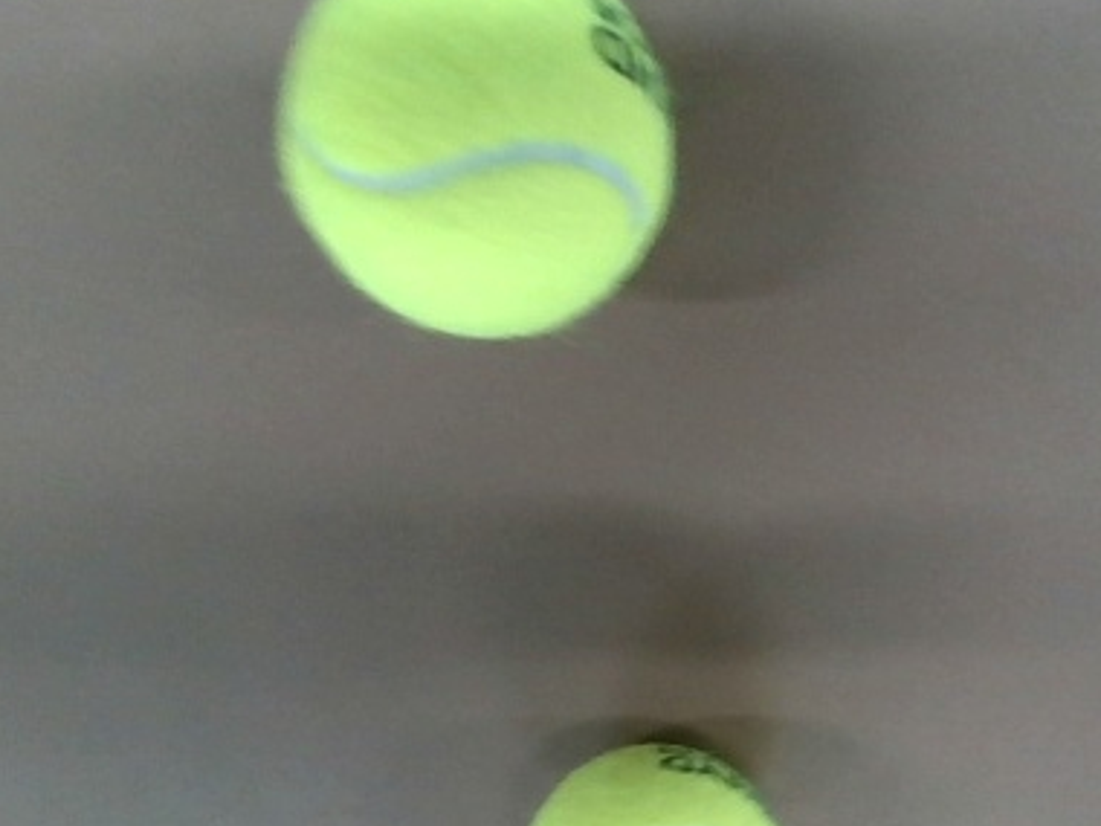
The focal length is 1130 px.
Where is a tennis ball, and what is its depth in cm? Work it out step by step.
Position in the image: (470, 123)
Edge pixels: (296, 32), (656, 232)
Span in pixels = sqrt((656 - 296)**2 + (232 - 32)**2) = 412 px
True span ~ 6.6 cm
Distance from the camera = focal length * true span / span in pixels = 1130 * 6.6 / 412 = 18.1 cm
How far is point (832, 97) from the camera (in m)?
0.221
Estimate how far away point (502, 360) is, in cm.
25.4
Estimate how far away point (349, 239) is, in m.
0.186
